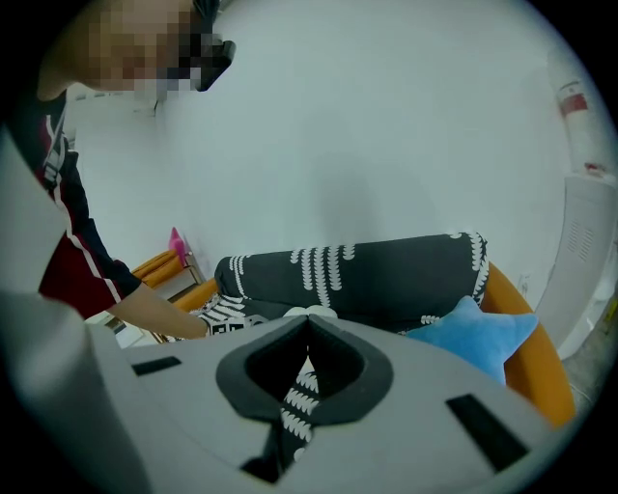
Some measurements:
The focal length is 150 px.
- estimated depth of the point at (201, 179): 34.7 inches
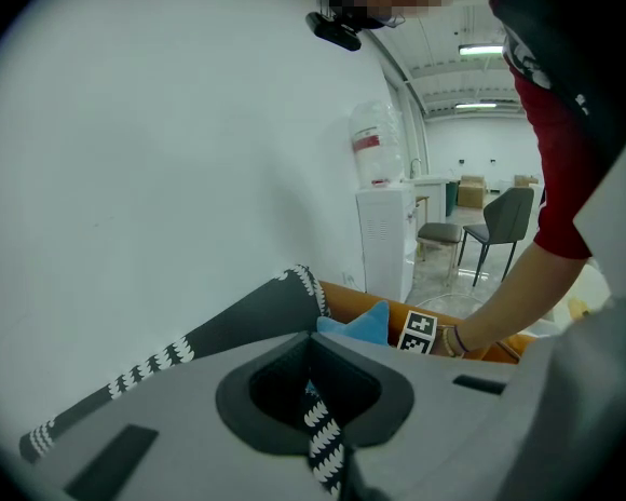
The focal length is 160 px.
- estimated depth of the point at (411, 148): 102.5 inches
